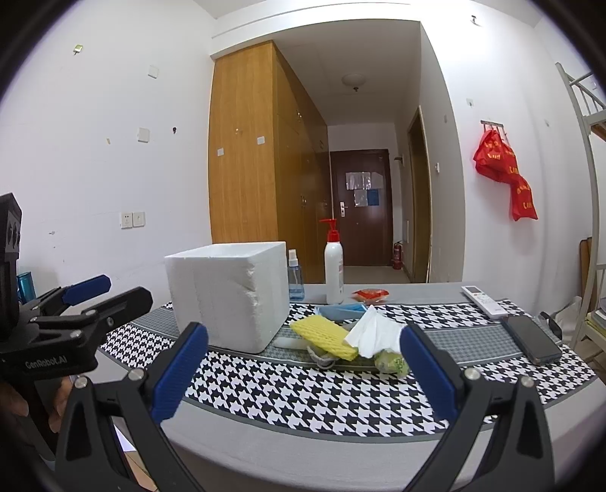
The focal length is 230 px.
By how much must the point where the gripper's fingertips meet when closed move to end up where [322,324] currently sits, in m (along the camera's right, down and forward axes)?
(0.029, 0.069, 0.225)

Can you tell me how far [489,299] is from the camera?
0.397 m

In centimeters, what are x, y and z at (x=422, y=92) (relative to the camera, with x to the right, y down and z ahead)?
(109.9, -152.1, 151.4)

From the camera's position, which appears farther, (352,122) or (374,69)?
(352,122)

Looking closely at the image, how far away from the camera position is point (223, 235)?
175.8 cm

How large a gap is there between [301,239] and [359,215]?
6.593ft

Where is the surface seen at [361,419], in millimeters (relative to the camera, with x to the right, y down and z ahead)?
(63, 175, 200)

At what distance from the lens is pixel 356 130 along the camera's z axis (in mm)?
3587

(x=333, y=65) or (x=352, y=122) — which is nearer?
(x=333, y=65)

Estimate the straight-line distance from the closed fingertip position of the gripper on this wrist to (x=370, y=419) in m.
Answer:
0.169

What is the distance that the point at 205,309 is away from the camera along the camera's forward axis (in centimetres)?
34.7

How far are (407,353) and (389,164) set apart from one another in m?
4.077

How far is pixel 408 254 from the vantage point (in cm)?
313.9

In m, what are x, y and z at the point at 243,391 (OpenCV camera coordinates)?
(-0.076, 0.173, 0.256)

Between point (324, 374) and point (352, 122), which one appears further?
point (352, 122)

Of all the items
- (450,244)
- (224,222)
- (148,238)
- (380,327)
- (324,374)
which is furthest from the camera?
(224,222)

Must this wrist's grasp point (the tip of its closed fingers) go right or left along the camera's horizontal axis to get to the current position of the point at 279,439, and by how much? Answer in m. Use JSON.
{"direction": "left", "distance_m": 0.025}

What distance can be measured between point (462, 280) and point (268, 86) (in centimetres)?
195.4

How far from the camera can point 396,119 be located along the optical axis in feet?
10.345

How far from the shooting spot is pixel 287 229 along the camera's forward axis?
181.0cm

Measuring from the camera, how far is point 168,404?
63 mm

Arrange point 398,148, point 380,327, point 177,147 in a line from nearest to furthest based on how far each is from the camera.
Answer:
1. point 380,327
2. point 177,147
3. point 398,148

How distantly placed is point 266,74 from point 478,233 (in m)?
1.919

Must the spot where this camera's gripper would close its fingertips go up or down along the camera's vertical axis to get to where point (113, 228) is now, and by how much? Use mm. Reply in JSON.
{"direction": "up", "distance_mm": 188}

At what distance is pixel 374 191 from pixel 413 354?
3983mm

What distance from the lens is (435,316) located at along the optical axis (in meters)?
0.413

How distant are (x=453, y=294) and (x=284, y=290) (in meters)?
0.432
